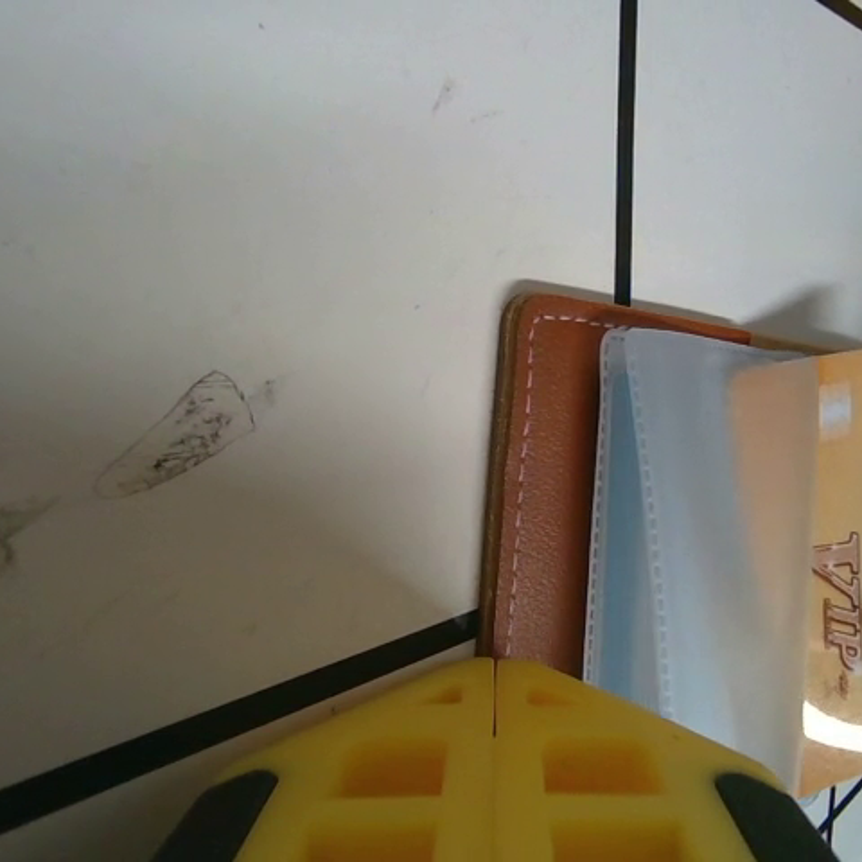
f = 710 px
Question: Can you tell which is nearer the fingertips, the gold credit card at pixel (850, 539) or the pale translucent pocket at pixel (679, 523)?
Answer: It's the pale translucent pocket that's closer.

